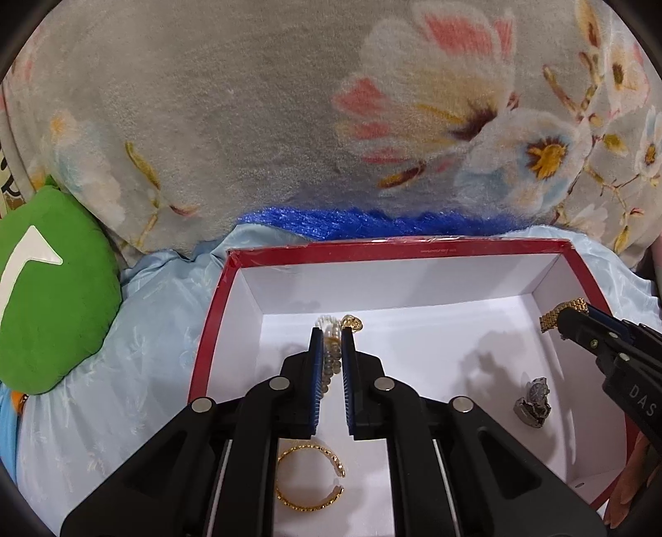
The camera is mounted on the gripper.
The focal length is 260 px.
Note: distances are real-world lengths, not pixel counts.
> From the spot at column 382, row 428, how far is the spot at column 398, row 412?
0.3in
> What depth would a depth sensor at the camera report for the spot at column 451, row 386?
7.4in
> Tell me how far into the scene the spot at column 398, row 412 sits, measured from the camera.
2.5in
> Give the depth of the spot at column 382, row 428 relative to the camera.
2.6in
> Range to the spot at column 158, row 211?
10.6in
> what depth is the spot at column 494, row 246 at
7.2in
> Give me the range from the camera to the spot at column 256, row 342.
8.8in
